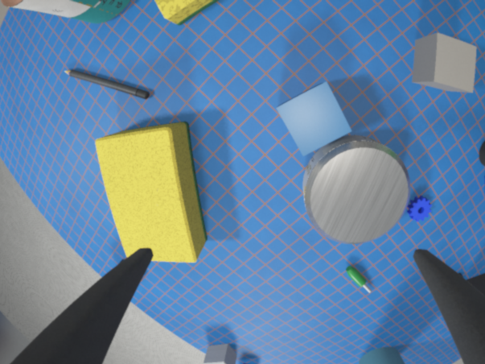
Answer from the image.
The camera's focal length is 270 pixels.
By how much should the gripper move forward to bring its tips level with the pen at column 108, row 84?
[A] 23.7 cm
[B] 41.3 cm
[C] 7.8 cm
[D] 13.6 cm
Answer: [D]
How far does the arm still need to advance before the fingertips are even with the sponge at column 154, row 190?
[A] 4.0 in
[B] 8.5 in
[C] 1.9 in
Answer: [A]
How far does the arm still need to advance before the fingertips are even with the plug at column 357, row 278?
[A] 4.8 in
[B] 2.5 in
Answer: [A]
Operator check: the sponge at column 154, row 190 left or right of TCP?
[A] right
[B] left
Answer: [B]
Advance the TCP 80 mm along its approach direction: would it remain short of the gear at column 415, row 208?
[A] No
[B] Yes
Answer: [B]
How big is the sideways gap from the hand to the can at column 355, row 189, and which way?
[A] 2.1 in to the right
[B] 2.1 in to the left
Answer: [A]
